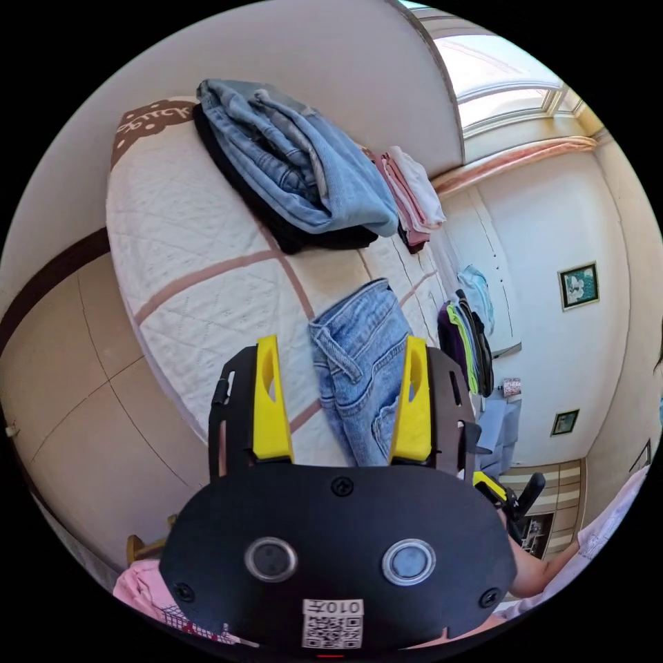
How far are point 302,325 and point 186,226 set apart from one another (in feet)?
0.56

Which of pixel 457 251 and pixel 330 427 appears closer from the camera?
pixel 330 427

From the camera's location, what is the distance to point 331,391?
0.23 meters

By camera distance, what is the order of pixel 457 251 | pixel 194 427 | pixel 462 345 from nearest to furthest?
1. pixel 194 427
2. pixel 462 345
3. pixel 457 251

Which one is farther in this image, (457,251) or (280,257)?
(457,251)

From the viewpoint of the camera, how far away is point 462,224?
1.53 metres

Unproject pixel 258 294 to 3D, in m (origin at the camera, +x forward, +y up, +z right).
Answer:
(0.194, 0.046, -0.079)

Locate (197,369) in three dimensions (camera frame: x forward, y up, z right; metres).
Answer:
(0.140, -0.026, -0.115)

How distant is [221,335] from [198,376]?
43mm

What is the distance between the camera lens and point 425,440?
6.2cm

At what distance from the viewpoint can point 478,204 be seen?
135.7cm

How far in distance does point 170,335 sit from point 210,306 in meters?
0.05

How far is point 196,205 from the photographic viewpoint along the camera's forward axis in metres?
0.15

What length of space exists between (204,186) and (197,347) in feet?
0.62

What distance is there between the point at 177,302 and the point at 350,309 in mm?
194

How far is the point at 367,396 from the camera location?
0.22m

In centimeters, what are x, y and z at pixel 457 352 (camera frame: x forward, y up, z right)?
(58.2, -4.8, 42.2)

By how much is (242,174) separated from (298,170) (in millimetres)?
74

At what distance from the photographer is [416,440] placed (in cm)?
6.3

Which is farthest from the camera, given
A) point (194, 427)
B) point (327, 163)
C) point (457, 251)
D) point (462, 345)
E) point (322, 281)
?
point (457, 251)

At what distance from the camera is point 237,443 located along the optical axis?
0.200ft

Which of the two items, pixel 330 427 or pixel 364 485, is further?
pixel 330 427

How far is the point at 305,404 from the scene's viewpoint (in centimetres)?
21.2
